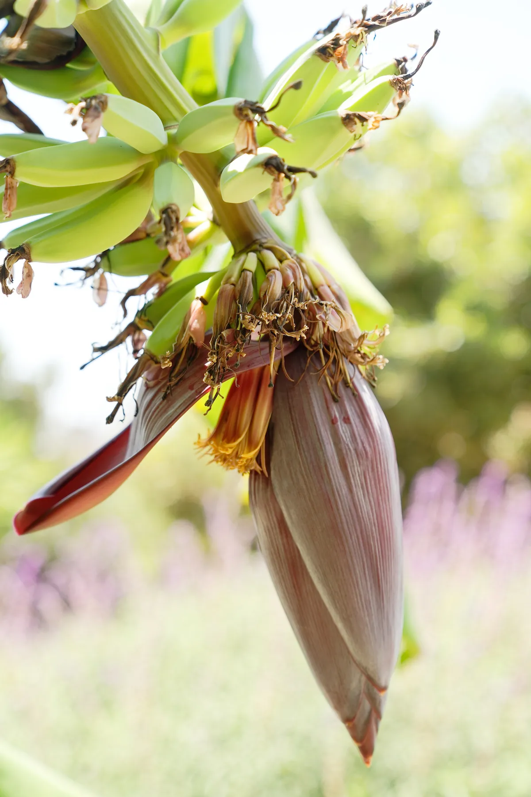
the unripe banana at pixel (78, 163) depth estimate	46 cm
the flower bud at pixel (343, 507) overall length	23 cm
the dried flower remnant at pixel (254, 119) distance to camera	44 cm
